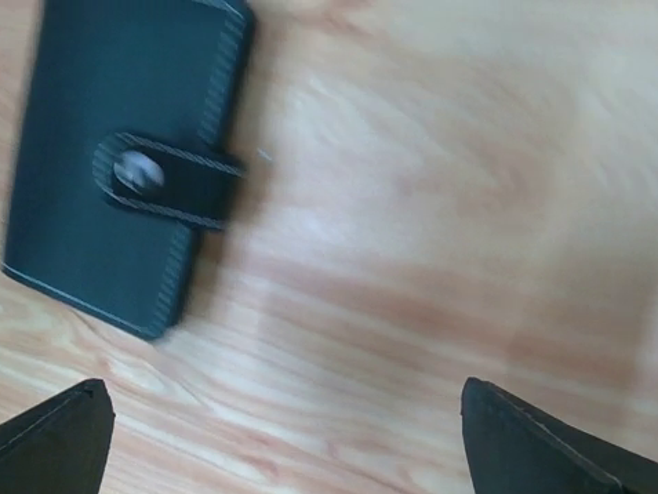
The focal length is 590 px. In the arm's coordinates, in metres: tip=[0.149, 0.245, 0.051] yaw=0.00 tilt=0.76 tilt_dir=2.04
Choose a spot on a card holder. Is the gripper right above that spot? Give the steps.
Card holder: at (126, 175)
Spot straight below the gripper: (322, 358)
Offset right in the picture ≈ -0.039 m
Offset up in the picture ≈ 0.055 m
Picture right, in the arm's axes = (cos(yaw), sin(yaw)) = (cos(0.00), sin(0.00)) = (1.000, 0.000)
Picture up, in the arm's axes = (-sin(yaw), cos(yaw)) = (0.000, 1.000)
Move = offset right × picture right + offset up × picture up = -0.039 × (1.000, 0.000) + 0.055 × (0.000, 1.000) = (-0.039, 0.055) m
Target = tip + move = (0.149, 0.245) + (-0.039, 0.055) = (0.110, 0.300) m
Distance to move = √((-0.039)² + 0.055²) = 0.067 m
Lined up (within 0.02 m)? 0.067 ≥ 0.02, so no
